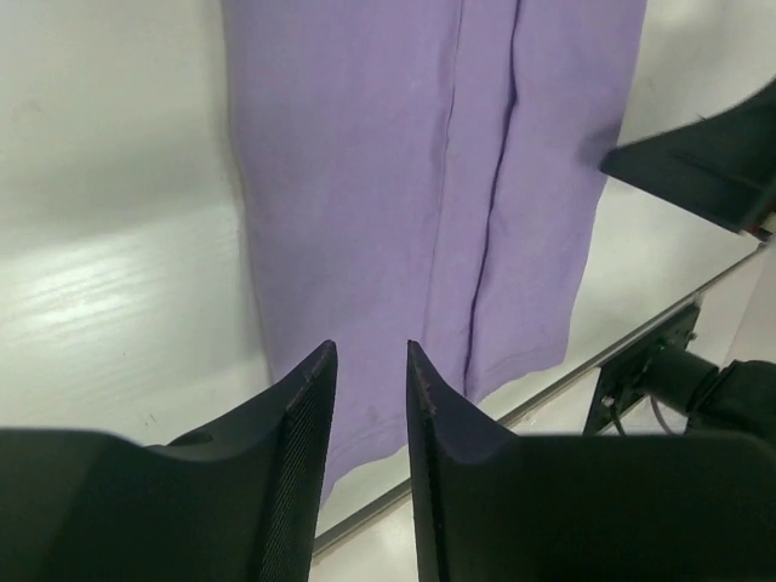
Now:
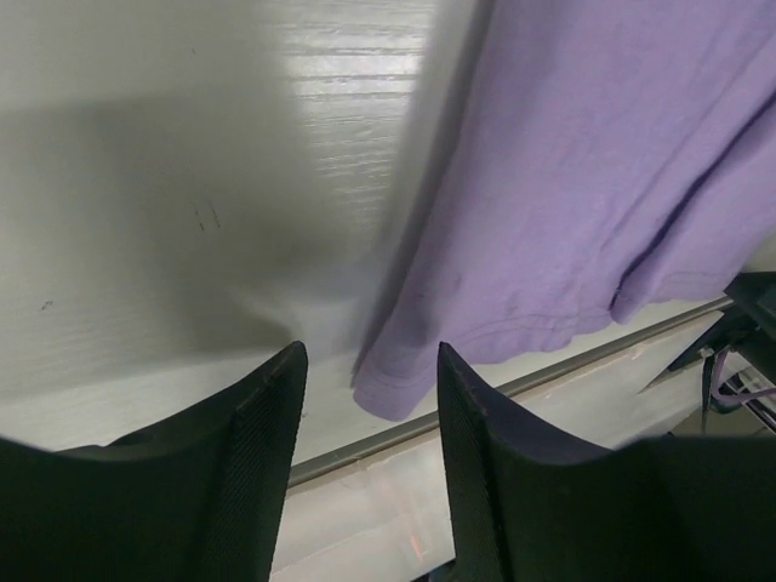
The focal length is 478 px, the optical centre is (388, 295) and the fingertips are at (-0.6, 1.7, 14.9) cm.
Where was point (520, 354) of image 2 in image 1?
[402, 447]
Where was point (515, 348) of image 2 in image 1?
[393, 443]
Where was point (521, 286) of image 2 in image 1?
[372, 401]
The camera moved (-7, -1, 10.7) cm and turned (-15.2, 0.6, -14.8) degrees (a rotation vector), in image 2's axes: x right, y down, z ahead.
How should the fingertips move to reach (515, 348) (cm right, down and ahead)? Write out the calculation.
Same point in image 1: (393, 443)
Lens distortion: small
Without the rotation = (393, 443) rotated by (15.2, -0.6, 14.8) degrees = (368, 309)
Disparity in x = 368 - 515 = -147 px
Pixels from centre = 368 - 388 = -20 px
Depth = (focal length × move right - pixels from centre × move ahead) / disparity = (478 × (-7) - (-20) × 10.7) / (-147) = (-3346 - (-214)) / (-147) = -3132 / (-147) = 21.3 cm
Right of the camera = (x - centre x) × depth / focal length = (515 - 388) × 21.3 / 478 = 5.7 cm
Down from the camera = (y - centre y) × depth / focal length = (348 - 295) × 21.3 / 478 = 2.4 cm
Offset = (right, down, depth) - fingertips = (5.7, 2.4, 21.3) - (-0.6, 1.7, 14.9) = (6.3, 0.7, 6.4) cm
Would the fingertips close on that exact spot? no
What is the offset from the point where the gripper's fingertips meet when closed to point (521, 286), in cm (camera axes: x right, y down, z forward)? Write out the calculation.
Same point in image 1: (372, 401)
Lens distortion: small
Without the rotation = (372, 401) rotated by (15.2, -0.6, 14.8) degrees = (358, 266)
Disparity in x = 358 - 521 = -163 px
Pixels from centre = 358 - 388 = -30 px
Depth = (focal length × move right - pixels from centre × move ahead) / disparity = (478 × (-7) - (-30) × 10.7) / (-163) = (-3346 - (-321)) / (-163) = -3025 / (-163) = 18.6 cm
Right of the camera = (x - centre x) × depth / focal length = (521 - 388) × 18.6 / 478 = 5.2 cm
Down from the camera = (y - centre y) × depth / focal length = (286 - 295) × 18.6 / 478 = -0.4 cm
Offset = (right, down, depth) - fingertips = (5.2, -0.4, 18.6) - (-0.6, 1.7, 14.9) = (5.8, -2.1, 3.7) cm
Would the fingertips close on that exact spot? no
